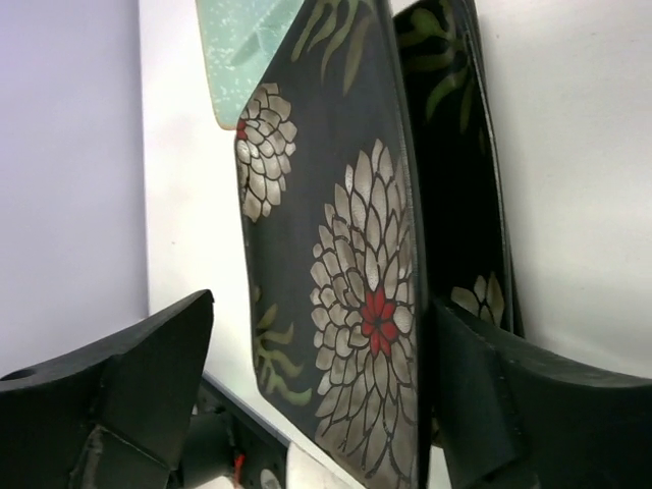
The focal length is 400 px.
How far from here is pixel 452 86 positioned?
0.531 feet

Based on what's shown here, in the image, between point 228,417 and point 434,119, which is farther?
point 228,417

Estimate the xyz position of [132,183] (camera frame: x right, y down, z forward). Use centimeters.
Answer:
(-28.4, -9.2, 58.3)

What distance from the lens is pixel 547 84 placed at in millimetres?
166

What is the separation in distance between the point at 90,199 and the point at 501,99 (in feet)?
1.799

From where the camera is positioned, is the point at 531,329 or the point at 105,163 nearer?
the point at 531,329

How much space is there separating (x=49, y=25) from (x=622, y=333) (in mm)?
656

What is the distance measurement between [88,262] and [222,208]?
289 mm

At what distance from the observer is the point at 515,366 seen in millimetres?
76

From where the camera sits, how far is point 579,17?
15.6cm

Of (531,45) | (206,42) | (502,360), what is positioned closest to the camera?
(502,360)

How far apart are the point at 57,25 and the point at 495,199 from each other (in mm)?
597

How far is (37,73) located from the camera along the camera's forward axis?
49.6cm

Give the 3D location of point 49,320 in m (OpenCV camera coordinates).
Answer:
(-0.374, 0.098, 0.535)

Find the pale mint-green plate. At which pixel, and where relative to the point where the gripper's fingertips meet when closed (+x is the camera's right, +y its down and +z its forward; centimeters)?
(239,41), offset (-6.6, -18.6, 17.5)

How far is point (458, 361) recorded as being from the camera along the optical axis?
0.104 m

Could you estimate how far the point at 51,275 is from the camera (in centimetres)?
53.0

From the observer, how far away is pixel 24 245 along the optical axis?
50.8 cm
